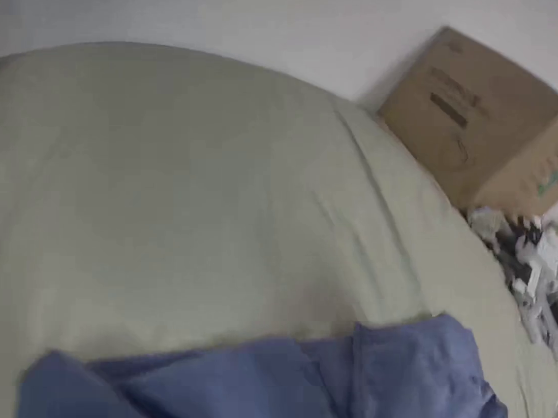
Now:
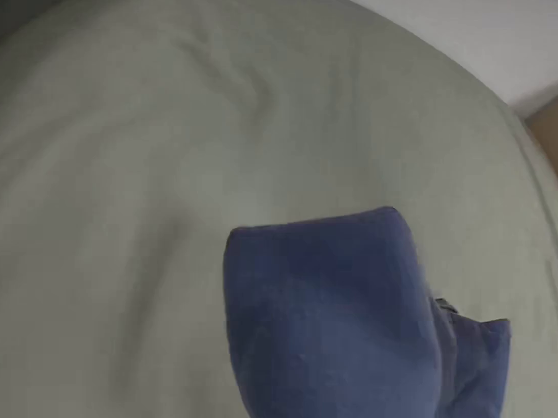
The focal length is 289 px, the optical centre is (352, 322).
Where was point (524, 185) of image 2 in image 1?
[330, 167]
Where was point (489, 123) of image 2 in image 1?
[294, 117]
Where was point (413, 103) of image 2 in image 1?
[153, 126]
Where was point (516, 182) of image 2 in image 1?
[312, 166]
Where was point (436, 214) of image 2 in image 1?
[110, 237]
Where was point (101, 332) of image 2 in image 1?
out of view
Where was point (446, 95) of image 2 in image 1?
[224, 104]
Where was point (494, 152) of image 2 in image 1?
[279, 143]
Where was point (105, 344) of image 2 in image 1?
out of view
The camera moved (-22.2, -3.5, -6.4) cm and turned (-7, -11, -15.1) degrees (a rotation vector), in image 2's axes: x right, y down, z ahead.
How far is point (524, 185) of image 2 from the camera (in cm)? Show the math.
Same point in image 1: (330, 167)
Lens distortion: too large to triangulate
Depth by eye ≈ 47.5 cm
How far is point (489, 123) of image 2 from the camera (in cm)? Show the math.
Same point in image 1: (294, 117)
Lens distortion: too large to triangulate
Depth by eye ≈ 51.1 cm
